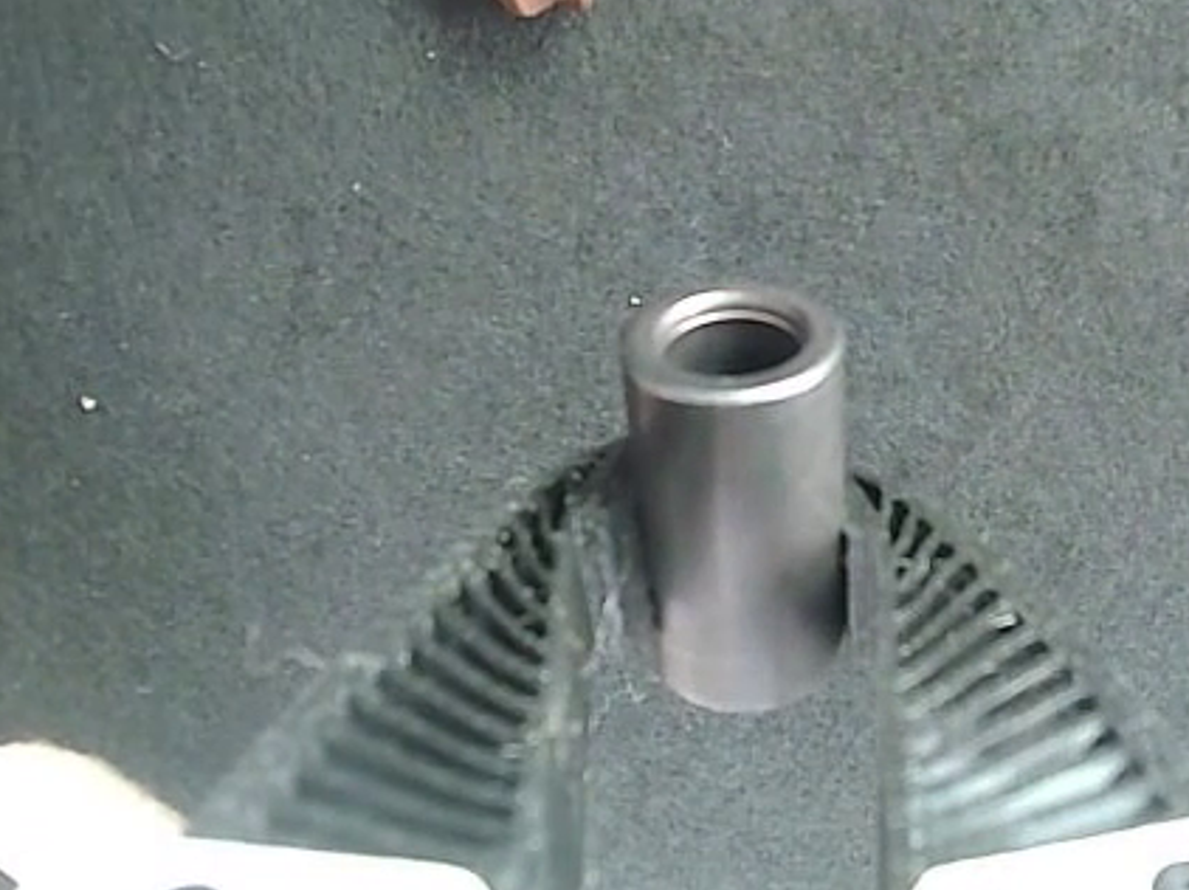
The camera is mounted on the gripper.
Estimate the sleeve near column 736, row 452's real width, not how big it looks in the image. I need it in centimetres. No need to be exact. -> approx. 2 centimetres
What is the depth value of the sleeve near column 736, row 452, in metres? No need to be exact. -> approx. 0.11 metres
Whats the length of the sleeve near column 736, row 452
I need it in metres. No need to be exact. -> approx. 0.04 metres
